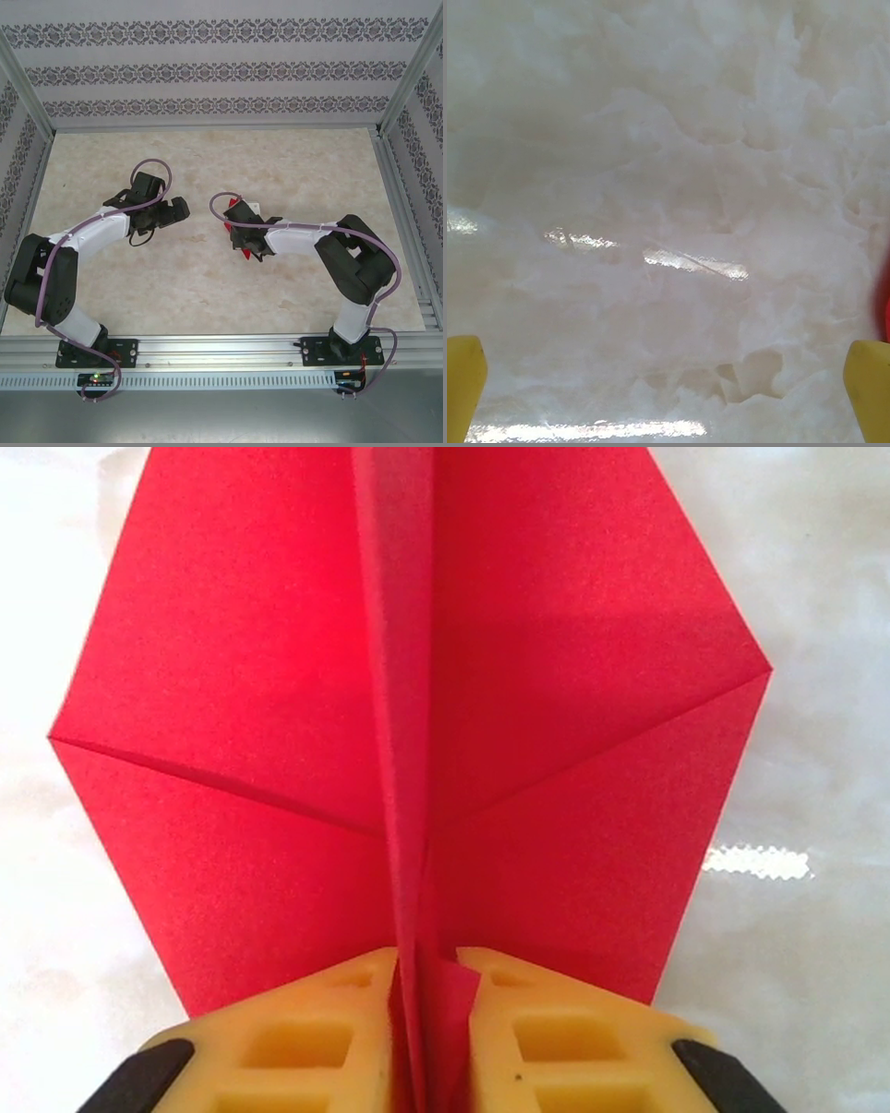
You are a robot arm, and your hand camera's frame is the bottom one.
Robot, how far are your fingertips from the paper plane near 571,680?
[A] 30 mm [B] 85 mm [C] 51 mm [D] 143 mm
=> [C]
